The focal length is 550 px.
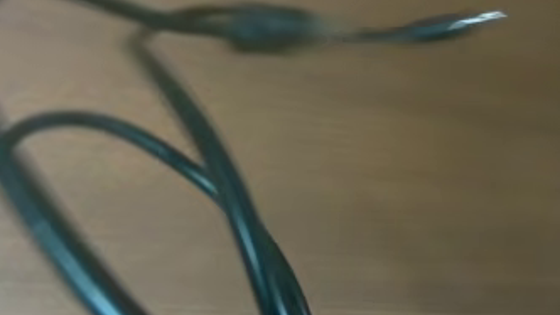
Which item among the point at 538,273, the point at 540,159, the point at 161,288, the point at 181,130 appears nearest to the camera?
the point at 161,288

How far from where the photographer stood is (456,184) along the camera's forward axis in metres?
0.33

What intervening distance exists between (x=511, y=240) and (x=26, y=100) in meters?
0.28

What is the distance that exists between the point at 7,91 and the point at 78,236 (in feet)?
0.25

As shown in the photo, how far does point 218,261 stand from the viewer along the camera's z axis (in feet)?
0.88

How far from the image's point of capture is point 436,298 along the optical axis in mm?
296

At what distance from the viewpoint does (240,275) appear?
26.8 cm

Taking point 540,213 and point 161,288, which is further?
point 540,213

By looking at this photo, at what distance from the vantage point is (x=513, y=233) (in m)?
0.33

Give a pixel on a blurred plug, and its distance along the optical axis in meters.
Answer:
(457, 26), 0.371 meters

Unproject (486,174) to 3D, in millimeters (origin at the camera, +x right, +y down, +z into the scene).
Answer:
(131, 11, 337)

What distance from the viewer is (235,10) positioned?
0.32 meters

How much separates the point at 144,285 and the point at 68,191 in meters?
0.06

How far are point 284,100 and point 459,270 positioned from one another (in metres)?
0.14

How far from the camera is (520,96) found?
368mm

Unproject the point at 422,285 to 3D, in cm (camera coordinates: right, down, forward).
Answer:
(7.9, 7.1, 29.7)

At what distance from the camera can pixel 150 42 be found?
11.62 inches

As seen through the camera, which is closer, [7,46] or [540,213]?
[7,46]
